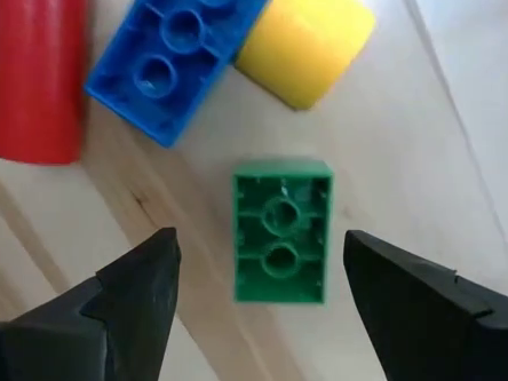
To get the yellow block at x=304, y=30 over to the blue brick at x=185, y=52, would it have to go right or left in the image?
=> left
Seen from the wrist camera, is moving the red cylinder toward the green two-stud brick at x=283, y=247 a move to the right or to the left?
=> right
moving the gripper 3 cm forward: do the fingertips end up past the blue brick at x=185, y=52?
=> Yes.
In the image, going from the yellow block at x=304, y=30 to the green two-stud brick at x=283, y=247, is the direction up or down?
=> down
